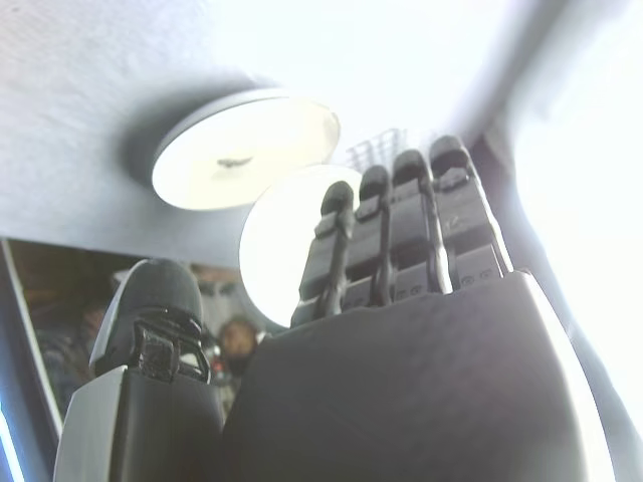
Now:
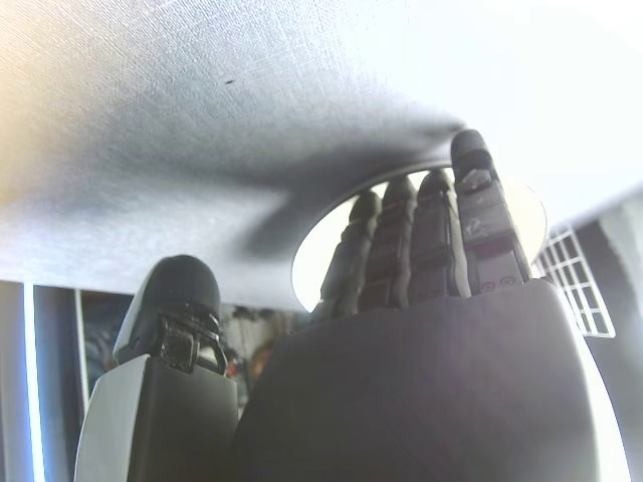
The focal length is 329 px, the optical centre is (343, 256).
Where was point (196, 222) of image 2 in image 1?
[65, 155]
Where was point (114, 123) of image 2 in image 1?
out of view
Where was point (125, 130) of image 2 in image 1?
out of view
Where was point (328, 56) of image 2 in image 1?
out of view
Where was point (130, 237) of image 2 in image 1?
[13, 176]
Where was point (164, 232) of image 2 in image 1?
[41, 168]
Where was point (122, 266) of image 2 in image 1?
[19, 213]
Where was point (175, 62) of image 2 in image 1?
out of view
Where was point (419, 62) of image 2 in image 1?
out of view
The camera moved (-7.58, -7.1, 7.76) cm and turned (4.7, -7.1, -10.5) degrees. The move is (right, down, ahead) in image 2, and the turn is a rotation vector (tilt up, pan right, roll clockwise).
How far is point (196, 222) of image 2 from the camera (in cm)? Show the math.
In image 1: (65, 155)
Lens distortion: small
With the camera's turn undone = (65, 155) rotated by (-4.7, 7.1, 10.5) degrees = (152, 151)
Disparity in y = 151 - 222 = -71 px
Pixels from centre = 151 - 256 = -105 px
Depth = (focal length * move down - pixels from centre * move ahead) / disparity = (329 * (-7.1) - (-105) * 7.76) / (-71) = (-2335.9 - (-814.8)) / (-71) = -1521.1 / (-71) = 21.4 cm
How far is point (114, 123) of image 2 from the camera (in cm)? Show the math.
In image 1: out of view, so can't triangulate
Depth by eye: about 11.7 cm
